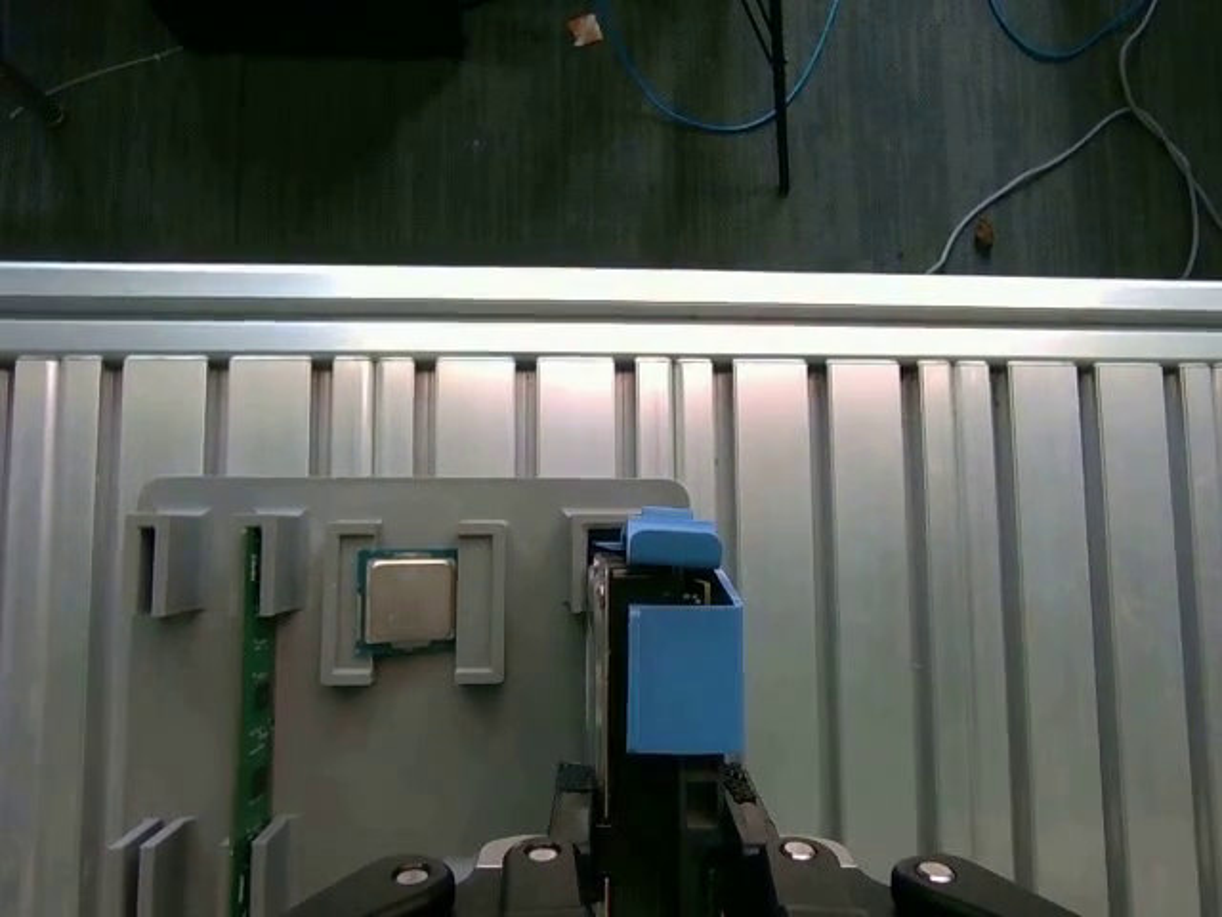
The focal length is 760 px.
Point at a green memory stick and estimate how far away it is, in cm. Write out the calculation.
Position in the image: (251, 707)
Edge pixels: (252, 841), (259, 528)
Span in pixels = √((259 − 252)² + (841 − 528)²) = 313 px
Physical span ≈ 10.6 cm
Distance from the camera = focal length × physical span ÷ span in pixels = 760 × 10.6 ÷ 313 = 25.7 cm
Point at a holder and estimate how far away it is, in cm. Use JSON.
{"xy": [514, 765], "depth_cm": 27.9}
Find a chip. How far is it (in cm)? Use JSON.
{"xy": [407, 604], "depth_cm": 27.1}
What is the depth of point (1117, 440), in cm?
31.9
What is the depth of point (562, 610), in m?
0.285
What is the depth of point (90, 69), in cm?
112.5
